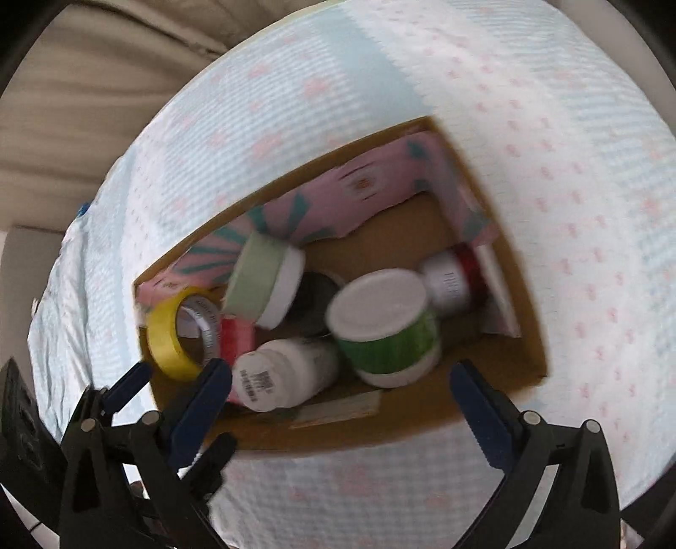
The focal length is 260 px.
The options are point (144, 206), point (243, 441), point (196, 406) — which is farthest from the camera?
point (144, 206)

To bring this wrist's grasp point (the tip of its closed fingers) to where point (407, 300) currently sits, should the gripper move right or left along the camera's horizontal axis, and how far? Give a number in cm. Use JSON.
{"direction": "right", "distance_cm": 4.0}

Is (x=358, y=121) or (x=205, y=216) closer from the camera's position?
(x=358, y=121)

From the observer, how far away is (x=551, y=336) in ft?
0.53

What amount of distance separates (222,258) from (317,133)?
171mm

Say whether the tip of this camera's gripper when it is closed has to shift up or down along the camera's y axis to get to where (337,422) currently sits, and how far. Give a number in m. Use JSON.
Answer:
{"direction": "down", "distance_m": 0.052}

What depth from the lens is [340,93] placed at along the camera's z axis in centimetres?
25.0

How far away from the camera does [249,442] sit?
0.526 ft

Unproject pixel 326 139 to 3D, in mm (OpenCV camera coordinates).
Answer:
(-13, -160, 250)

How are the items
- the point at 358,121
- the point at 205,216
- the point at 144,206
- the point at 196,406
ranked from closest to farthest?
1. the point at 196,406
2. the point at 358,121
3. the point at 205,216
4. the point at 144,206

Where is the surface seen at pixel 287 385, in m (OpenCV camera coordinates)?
(-0.029, 0.058, 0.141)

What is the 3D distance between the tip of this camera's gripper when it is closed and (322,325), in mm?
66

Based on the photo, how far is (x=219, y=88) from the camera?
0.34 meters

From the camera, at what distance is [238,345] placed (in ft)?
0.71

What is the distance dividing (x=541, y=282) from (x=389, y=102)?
0.24 metres

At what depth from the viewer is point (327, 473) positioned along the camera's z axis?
21.7 cm

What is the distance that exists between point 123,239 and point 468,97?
2.091 ft

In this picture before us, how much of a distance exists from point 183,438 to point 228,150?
351mm

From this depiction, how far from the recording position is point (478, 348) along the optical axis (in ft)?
0.55

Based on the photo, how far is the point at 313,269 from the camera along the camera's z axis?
244 millimetres

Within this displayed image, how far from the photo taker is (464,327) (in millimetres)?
190

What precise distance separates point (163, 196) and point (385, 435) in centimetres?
45.8

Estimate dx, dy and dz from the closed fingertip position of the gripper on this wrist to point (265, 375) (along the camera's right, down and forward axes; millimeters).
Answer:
(-43, 15, 10)

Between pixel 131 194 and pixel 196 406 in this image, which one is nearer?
pixel 196 406

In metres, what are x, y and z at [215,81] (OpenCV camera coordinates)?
(-0.241, -0.402, 0.345)

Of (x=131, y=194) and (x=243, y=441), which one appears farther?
(x=131, y=194)

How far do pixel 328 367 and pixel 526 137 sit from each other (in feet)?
0.94
